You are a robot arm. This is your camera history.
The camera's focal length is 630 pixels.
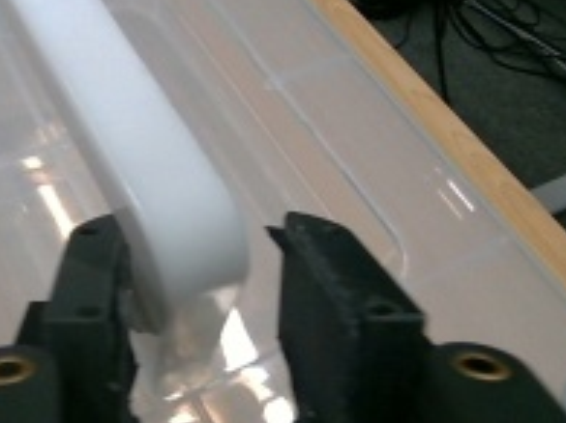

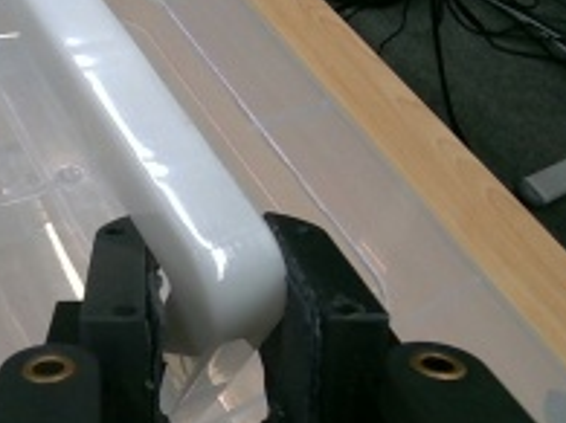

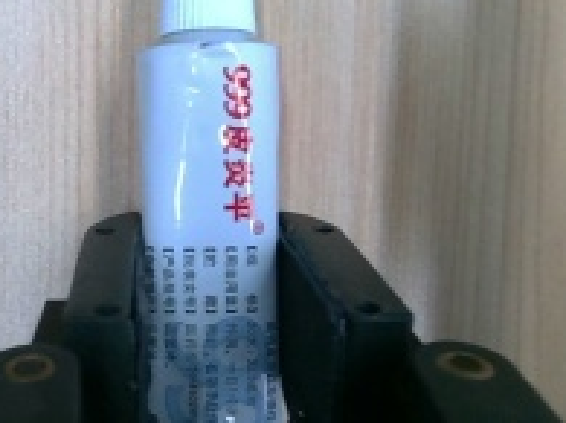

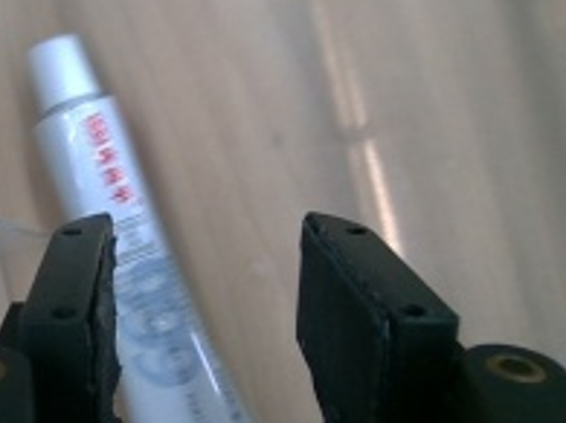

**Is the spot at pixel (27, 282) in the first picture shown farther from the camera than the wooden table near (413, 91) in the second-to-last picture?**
yes

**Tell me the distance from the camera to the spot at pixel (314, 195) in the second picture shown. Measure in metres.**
0.404 m

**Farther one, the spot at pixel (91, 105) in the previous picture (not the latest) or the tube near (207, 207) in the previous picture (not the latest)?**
the spot at pixel (91, 105) in the previous picture (not the latest)

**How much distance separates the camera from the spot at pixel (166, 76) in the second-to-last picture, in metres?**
0.078 m

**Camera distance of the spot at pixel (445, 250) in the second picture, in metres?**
0.416 m

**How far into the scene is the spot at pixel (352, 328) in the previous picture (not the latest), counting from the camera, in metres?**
0.071 m

